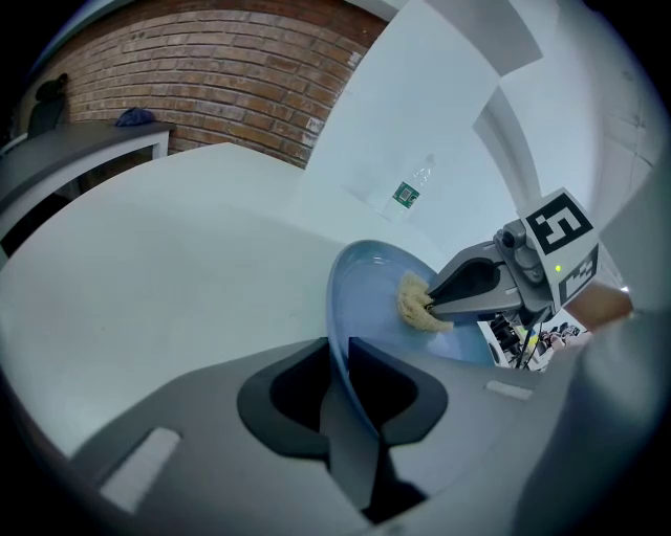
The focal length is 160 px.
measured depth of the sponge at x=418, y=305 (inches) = 6.3
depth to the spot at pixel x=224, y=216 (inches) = 5.8
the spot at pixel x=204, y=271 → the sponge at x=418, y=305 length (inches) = 7.9
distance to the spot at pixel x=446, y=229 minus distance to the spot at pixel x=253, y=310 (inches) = 19.4
